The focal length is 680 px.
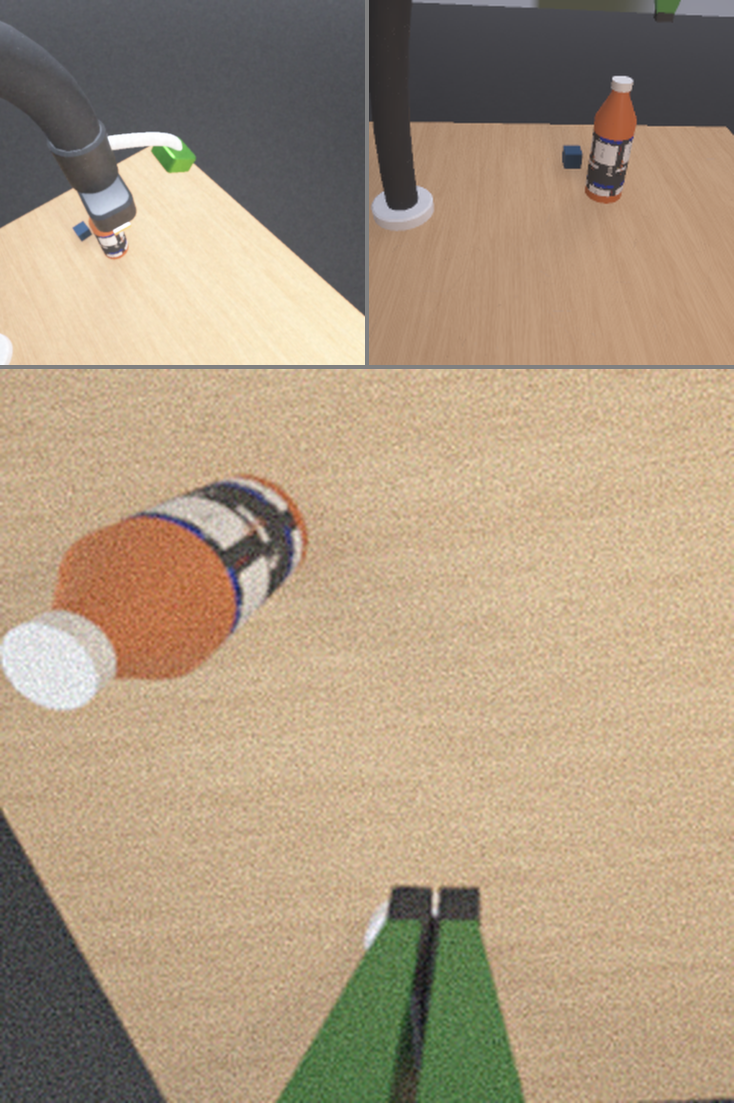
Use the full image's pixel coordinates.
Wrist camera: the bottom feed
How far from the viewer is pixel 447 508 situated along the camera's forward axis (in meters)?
0.395

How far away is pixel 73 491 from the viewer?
43.6 centimetres

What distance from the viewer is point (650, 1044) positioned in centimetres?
57.9

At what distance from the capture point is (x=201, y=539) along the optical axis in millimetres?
305

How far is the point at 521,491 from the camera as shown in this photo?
0.382 m

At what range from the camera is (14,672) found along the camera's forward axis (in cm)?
25.3

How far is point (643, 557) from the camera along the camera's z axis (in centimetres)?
38.4

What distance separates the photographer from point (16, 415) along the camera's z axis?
1.386 ft

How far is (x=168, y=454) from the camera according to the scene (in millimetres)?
415
